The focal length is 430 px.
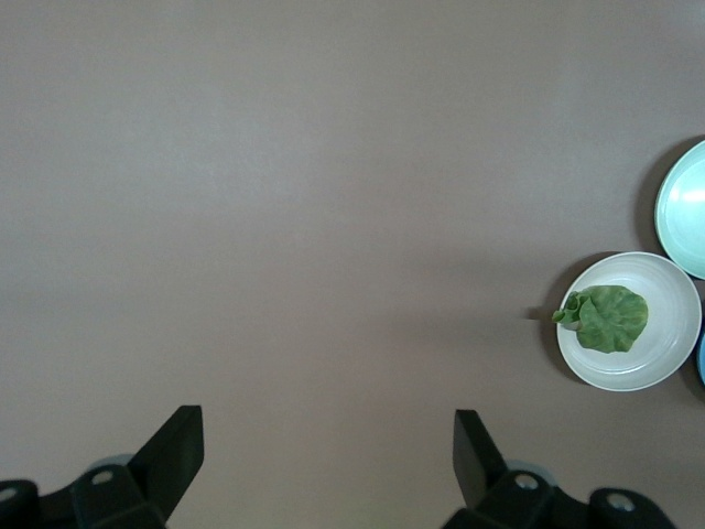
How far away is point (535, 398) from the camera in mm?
622

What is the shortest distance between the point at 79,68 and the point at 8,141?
140 mm

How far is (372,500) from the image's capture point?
647 mm

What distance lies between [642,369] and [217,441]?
62.5 centimetres

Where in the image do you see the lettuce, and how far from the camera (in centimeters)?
(604, 317), 58.6 centimeters

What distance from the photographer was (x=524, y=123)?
0.57 m

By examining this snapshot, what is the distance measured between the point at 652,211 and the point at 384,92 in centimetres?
40.1

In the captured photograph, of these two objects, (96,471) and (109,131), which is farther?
(109,131)

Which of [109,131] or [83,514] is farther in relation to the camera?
[109,131]

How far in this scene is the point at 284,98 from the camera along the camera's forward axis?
1.843ft

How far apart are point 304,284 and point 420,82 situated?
31.3cm

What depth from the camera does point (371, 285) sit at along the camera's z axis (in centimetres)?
59.9

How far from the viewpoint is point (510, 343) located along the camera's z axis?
0.61 meters

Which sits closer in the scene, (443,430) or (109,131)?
(109,131)

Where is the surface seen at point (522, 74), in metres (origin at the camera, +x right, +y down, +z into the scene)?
(0.219, -0.256, 0.557)

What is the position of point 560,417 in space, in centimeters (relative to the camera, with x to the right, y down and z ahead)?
(30.1, 21.8, 62.6)

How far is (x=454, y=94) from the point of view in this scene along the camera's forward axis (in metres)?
0.56

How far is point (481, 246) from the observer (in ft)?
1.94
